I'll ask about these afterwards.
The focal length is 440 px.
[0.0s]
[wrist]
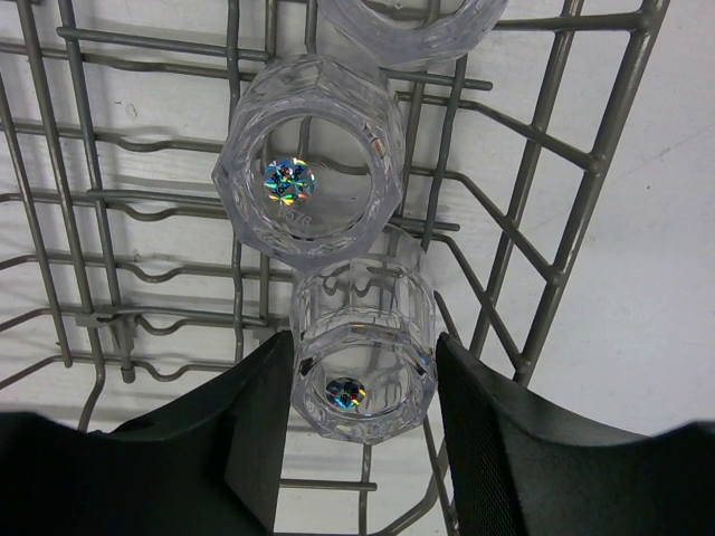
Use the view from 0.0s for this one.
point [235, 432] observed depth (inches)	3
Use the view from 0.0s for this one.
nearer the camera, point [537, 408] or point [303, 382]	point [537, 408]
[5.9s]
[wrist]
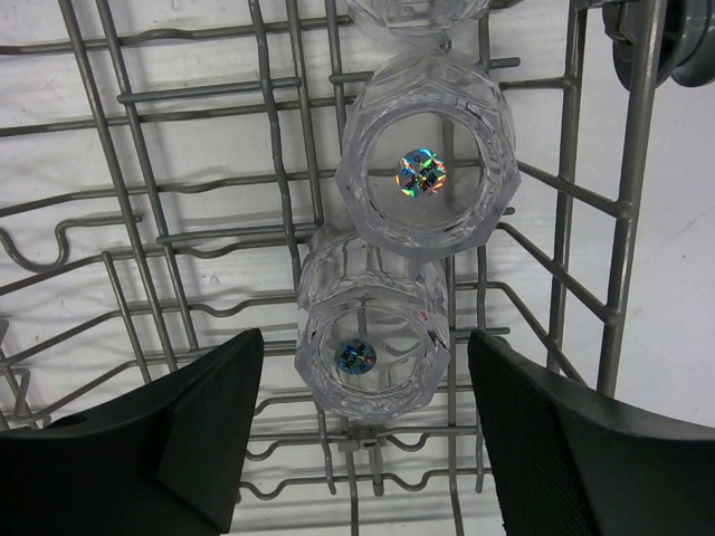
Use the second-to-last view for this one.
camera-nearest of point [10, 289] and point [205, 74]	point [205, 74]
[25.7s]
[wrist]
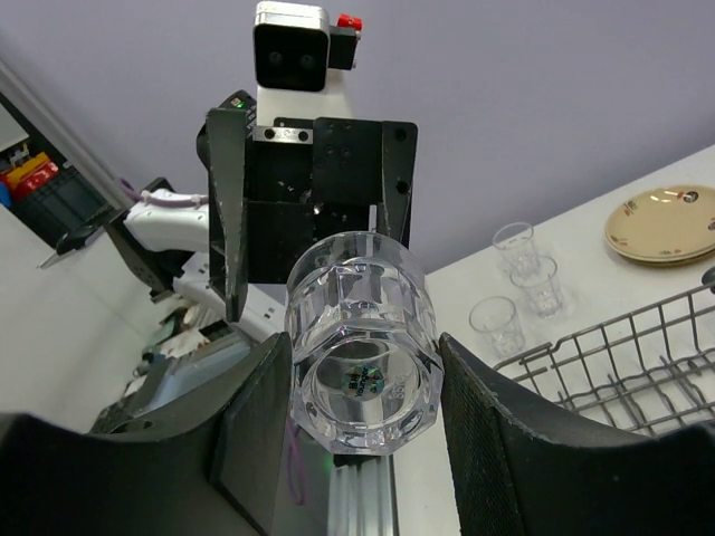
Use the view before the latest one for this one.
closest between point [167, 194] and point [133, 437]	point [133, 437]
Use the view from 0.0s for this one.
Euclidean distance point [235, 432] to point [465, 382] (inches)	2
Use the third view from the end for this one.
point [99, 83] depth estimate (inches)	7
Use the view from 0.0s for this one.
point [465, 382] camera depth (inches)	4
